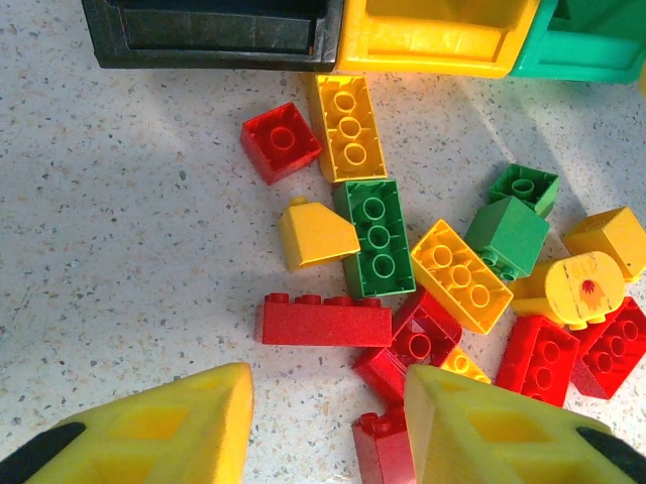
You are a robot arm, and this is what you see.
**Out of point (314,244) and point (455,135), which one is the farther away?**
Point (455,135).

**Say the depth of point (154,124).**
8.4 inches.

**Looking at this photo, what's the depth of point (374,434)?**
7.4 inches.

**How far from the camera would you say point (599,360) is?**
9.6 inches.

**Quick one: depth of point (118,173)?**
8.0 inches.

